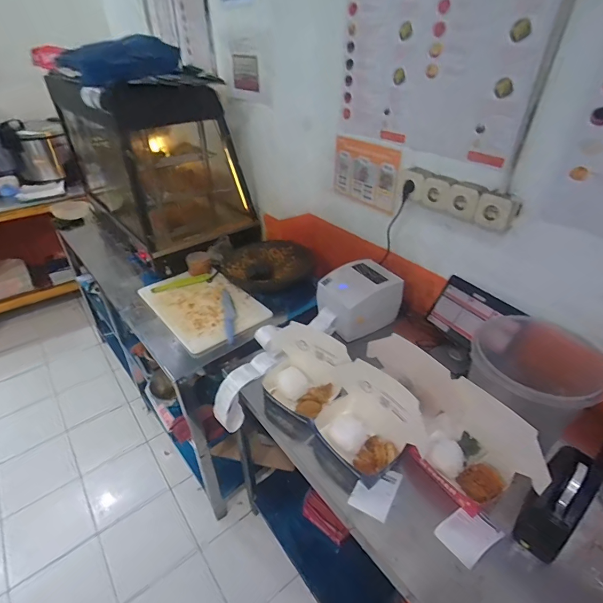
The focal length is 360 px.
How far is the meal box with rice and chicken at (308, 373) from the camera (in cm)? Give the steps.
Edge pixels: (262, 346), (346, 346)
True size ≈ 21.0 cm
Size in pixels = 346 − 262 = 84 px
Depth = focal length × true size ÷ size in pixels = 360 × 21.0 ÷ 84 = 90.0 cm
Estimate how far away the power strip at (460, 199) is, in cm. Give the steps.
Edge pixels: (400, 180), (516, 217)
True size ≈ 31.6 cm
Size in pixels = √((516 − 400)² + (217 − 180)²) = 122 px
Depth = focal length × true size ÷ size in pixels = 360 × 31.6 ÷ 122 = 93.2 cm
